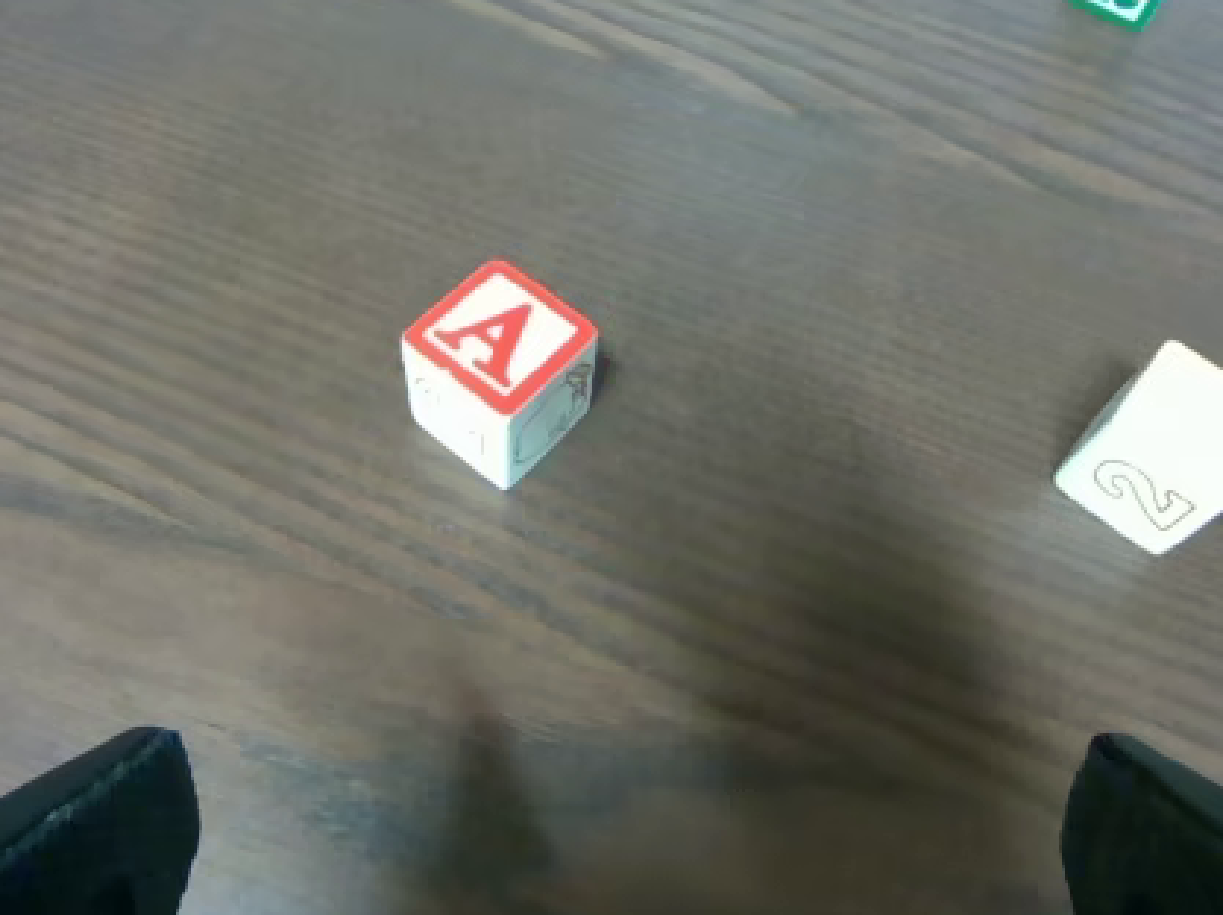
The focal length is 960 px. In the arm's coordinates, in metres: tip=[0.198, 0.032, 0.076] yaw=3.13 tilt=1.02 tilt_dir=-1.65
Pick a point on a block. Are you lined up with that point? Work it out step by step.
Block: at (1165, 458)
Spot straight below the gripper: (560, 894)
Error right in the image ≈ 0.124 m
Error up in the image ≈ 0.083 m
Image right, in the arm's axes = (cos(yaw), sin(yaw)) = (cos(3.13), sin(3.13)) = (-1.000, 0.012)
Image up, in the arm's axes = (-sin(yaw), cos(yaw)) = (-0.012, -1.000)
Move = error right × image right + error up × image up = 0.124 × (-1.000, 0.012) + 0.083 × (-0.012, -1.000) = (-0.125, -0.082) m
Goal = tip + move = (0.198, 0.032) + (-0.125, -0.082) = (0.073, -0.050) m
Distance to move = √((-0.125)² + (-0.082)²) = 0.149 m
Lined up (within 0.02 m)? 0.149 ≥ 0.02, so no
